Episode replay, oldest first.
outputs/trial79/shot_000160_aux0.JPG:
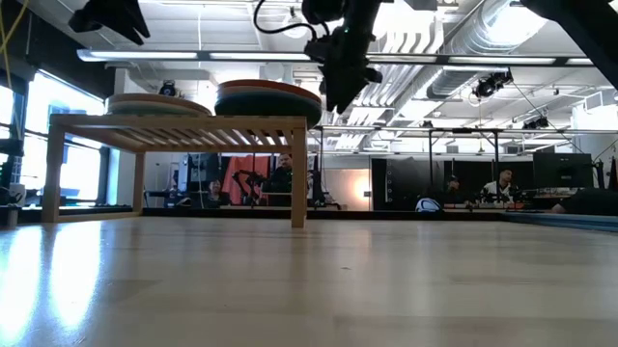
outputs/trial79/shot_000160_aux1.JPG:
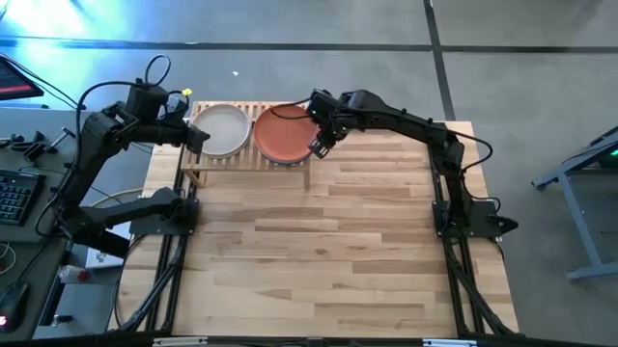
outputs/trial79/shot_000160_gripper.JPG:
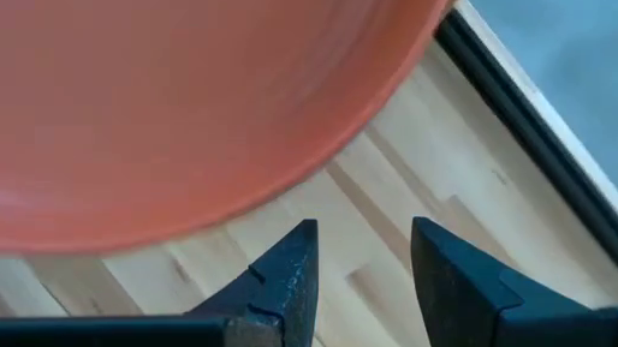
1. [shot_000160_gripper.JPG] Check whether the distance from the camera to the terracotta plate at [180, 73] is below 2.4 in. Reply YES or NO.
NO.
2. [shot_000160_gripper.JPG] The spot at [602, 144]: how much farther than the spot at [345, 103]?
Approx. 43.2 in.
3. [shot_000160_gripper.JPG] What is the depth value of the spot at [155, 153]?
Approx. 4.6 in.
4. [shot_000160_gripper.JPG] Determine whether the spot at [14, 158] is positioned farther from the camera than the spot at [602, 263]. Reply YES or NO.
NO.
